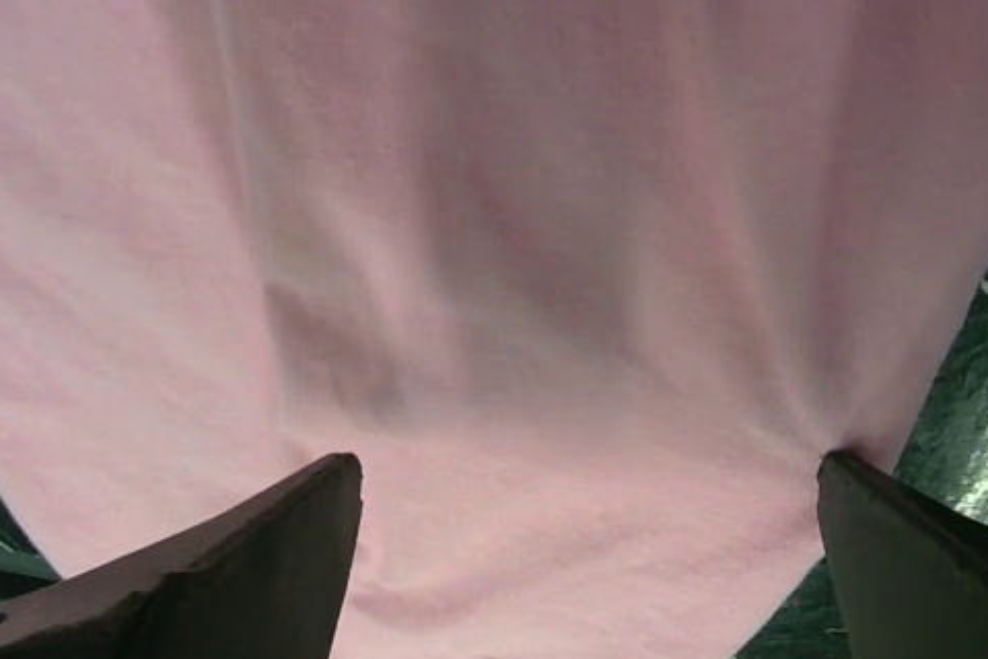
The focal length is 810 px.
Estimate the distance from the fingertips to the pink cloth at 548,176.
The gap is 2.2 in.
